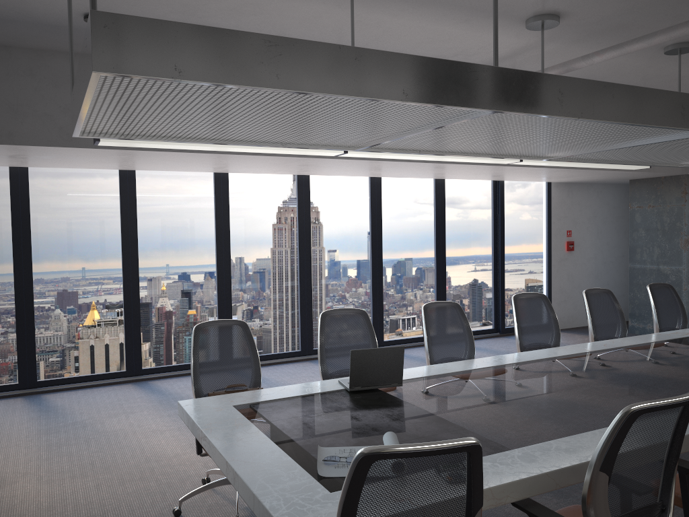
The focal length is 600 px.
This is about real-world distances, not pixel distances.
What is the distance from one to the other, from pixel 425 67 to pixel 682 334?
454 cm

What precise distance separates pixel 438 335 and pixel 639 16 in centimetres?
288

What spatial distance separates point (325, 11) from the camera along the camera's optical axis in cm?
426

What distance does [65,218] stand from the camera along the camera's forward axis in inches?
272

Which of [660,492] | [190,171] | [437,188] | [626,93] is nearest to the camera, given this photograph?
[660,492]

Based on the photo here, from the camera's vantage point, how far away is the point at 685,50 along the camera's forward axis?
17.1 feet

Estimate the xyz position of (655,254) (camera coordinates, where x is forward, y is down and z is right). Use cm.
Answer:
(946, -6, 493)

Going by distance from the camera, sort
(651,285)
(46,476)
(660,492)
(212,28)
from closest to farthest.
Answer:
1. (212,28)
2. (660,492)
3. (46,476)
4. (651,285)

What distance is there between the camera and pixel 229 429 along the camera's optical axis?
3129 millimetres

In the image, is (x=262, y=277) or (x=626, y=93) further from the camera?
(x=262, y=277)

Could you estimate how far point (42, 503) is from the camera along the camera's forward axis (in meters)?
3.99

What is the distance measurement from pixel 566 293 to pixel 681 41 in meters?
5.97

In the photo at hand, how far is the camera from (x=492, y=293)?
9828mm

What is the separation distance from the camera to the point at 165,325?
746cm

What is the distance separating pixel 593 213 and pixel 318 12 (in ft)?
26.2

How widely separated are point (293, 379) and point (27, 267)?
329cm

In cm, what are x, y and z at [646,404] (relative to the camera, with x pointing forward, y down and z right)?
(210, 52, 106)

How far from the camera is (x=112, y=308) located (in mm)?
7174

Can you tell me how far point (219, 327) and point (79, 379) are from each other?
12.2ft

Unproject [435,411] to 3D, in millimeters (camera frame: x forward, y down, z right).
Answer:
(3389, 869, 518)

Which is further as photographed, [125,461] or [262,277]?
[262,277]

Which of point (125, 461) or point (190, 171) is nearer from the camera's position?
point (125, 461)

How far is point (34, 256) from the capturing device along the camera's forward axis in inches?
267
